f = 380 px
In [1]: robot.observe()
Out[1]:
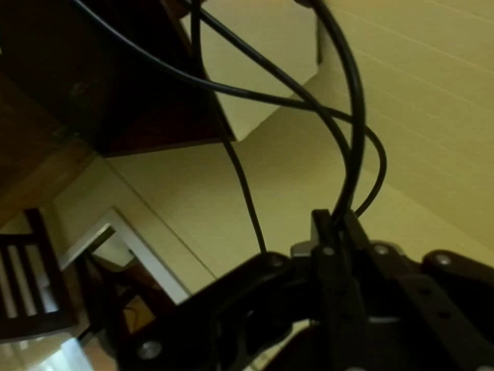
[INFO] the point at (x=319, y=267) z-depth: 12 centimeters
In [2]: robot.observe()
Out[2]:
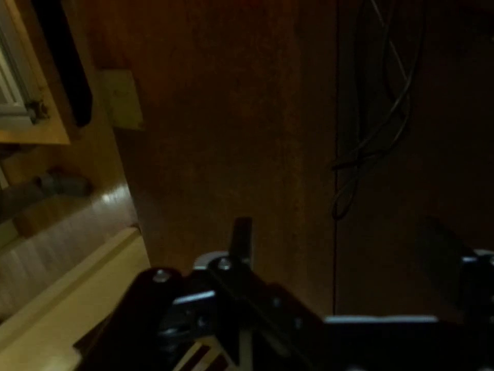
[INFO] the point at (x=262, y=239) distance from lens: 51 centimeters
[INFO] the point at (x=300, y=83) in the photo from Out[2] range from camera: 39 centimeters
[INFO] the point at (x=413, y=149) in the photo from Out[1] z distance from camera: 86 centimeters
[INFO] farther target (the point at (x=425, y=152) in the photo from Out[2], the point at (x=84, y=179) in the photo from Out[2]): The point at (x=84, y=179) in the photo from Out[2]
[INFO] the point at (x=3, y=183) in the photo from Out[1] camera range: 81 centimeters
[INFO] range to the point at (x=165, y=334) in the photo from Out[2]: 11 centimeters
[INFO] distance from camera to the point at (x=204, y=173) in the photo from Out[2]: 50 centimeters
